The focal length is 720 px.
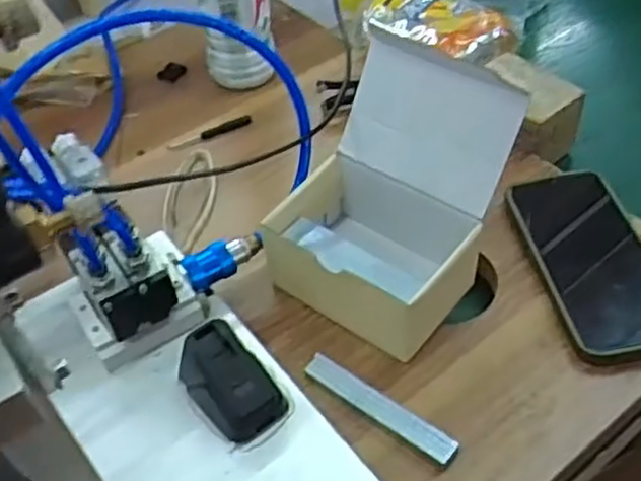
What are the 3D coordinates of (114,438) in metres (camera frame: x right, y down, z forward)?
(-0.123, 0.119, 0.434)

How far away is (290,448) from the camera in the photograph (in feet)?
1.34

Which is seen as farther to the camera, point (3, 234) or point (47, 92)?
point (47, 92)

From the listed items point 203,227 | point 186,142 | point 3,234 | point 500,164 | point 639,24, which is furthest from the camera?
point 639,24

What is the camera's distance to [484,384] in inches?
18.07

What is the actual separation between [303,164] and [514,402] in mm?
213

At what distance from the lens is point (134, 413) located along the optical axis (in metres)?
0.44

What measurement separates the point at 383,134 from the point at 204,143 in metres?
0.20

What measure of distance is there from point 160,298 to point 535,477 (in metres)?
0.24

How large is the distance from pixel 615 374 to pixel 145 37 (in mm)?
595

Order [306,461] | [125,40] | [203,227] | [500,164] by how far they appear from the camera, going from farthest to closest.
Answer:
[125,40] > [203,227] > [500,164] > [306,461]

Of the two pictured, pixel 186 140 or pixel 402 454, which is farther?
pixel 186 140

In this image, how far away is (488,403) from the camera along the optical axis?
44.9 cm

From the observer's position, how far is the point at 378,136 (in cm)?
50.5

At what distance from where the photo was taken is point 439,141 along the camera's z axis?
47.9 cm

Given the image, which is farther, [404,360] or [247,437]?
[404,360]

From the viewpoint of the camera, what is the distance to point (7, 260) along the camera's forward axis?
0.19 meters

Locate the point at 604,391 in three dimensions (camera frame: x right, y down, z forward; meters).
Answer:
(0.178, 0.094, 0.446)

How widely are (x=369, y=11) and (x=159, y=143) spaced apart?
0.804 feet

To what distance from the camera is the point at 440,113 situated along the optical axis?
0.48m

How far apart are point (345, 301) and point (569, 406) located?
16.3 centimetres

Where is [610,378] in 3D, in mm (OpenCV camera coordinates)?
(184, 87, 453)

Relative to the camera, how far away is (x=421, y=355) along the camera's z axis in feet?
1.56
